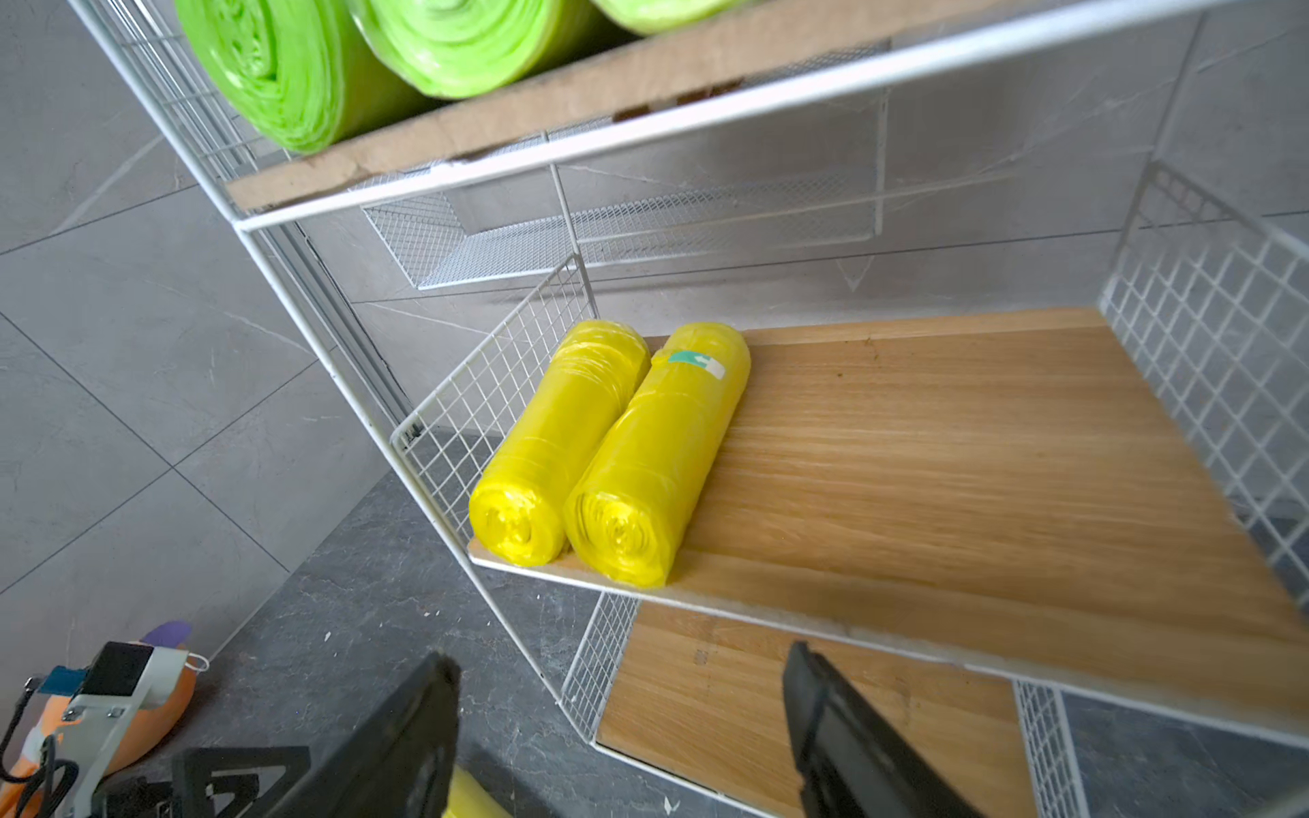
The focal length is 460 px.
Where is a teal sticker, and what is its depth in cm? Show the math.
Position in the image: (697, 359)
Edges: (674, 353), (724, 371)
Apparent span = √((724 - 674)² + (371 - 353)²) = 53 px
True span ≈ 2.6 cm
Depth = focal length · true span / apparent span = 460 · 2.6 / 53 = 22.6 cm
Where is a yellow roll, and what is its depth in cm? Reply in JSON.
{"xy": [634, 498], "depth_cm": 16.8}
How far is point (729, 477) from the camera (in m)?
0.222
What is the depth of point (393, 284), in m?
0.673
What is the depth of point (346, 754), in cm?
6.5
